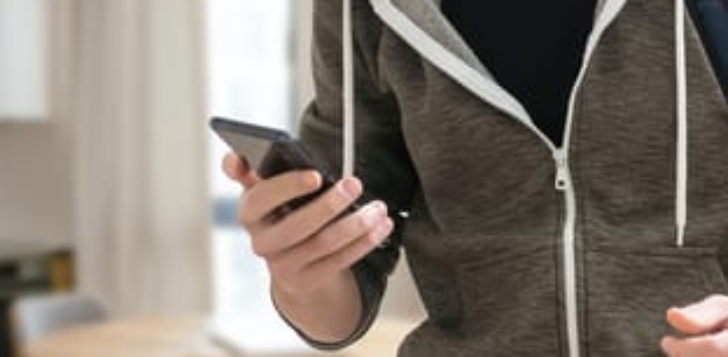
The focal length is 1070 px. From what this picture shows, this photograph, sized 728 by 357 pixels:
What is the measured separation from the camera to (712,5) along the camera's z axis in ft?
2.60

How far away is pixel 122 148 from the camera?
4288 millimetres

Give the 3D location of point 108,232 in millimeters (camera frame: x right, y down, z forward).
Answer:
(-1061, 224, 4372)

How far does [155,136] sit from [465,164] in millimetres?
3496

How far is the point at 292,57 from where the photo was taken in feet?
13.0

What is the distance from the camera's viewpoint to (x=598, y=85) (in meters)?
0.81

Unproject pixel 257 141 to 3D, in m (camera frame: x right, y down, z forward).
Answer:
(-0.07, -0.03, 0.74)

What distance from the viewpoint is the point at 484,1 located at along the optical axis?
2.83 feet

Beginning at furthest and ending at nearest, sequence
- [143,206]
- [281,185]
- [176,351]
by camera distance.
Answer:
[143,206]
[176,351]
[281,185]

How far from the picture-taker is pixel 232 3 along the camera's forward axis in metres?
4.26

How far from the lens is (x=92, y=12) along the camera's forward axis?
4384mm

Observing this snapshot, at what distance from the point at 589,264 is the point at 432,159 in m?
0.14

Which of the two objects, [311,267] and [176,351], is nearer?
[311,267]

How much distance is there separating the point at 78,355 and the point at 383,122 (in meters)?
1.64

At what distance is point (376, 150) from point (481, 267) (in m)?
0.15

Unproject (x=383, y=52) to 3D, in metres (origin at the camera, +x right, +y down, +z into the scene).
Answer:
(0.01, -0.10, 0.88)

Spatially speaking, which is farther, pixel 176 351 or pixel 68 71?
pixel 68 71

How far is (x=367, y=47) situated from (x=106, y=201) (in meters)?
3.63

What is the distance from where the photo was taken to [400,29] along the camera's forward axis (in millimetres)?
837

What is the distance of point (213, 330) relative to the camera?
279cm

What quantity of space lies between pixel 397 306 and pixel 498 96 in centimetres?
288

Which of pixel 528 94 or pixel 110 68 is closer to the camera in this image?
pixel 528 94

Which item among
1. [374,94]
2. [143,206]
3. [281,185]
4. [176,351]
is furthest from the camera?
[143,206]
